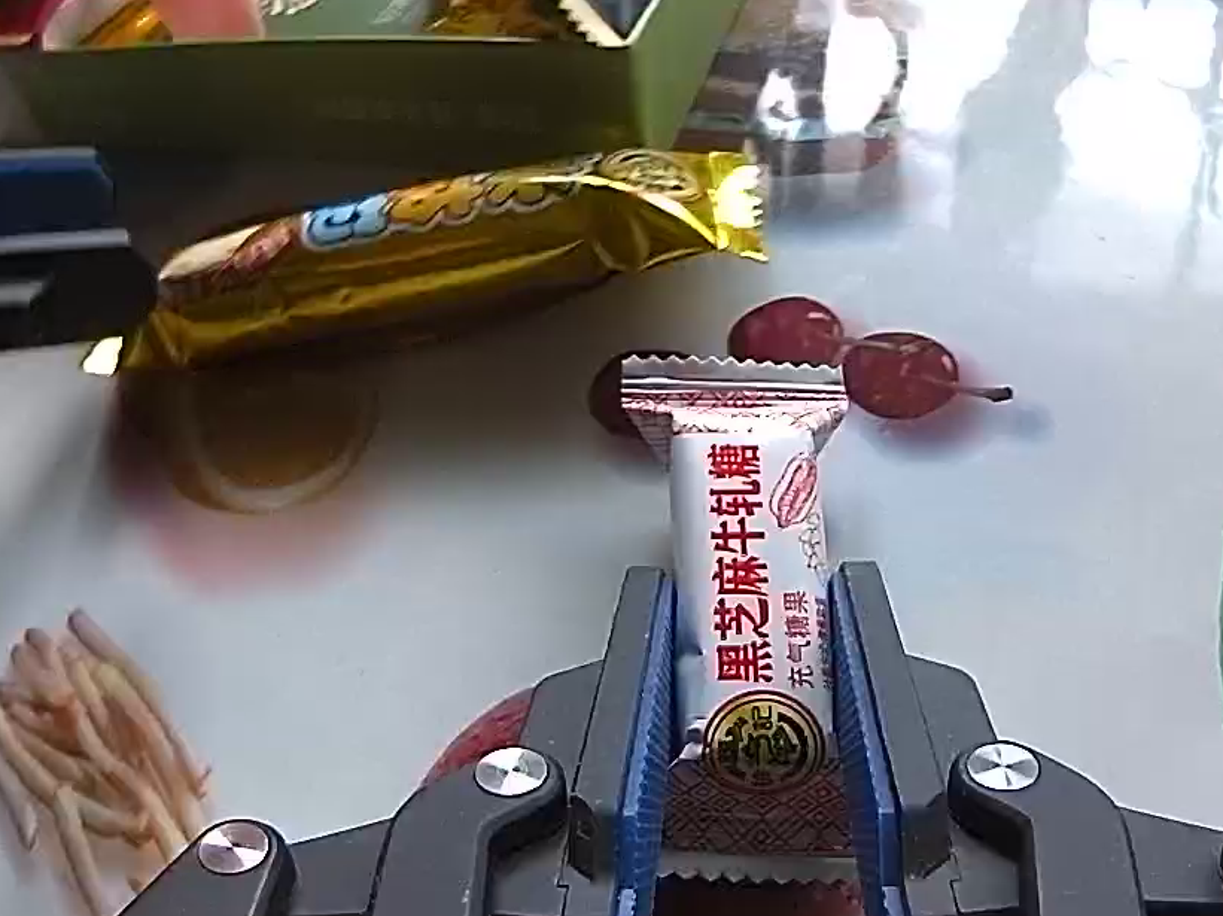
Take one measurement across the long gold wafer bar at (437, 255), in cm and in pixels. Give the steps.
Actual span ≈ 2.4 cm
Endpoints: (423, 183), (449, 314)
Apparent span = √((449 − 423)² + (314 − 183)²) = 134 px
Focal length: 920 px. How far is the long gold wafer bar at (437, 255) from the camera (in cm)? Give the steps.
Distance = focal length × actual span ÷ apparent span = 920 × 2.4 ÷ 134 = 16.5 cm
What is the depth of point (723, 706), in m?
0.103
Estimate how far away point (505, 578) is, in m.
0.136
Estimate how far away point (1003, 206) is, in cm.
17.7
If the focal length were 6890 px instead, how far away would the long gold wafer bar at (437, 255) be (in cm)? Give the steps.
Distance = focal length × actual span ÷ apparent span = 6890 × 2.4 ÷ 134 = 123.4 cm
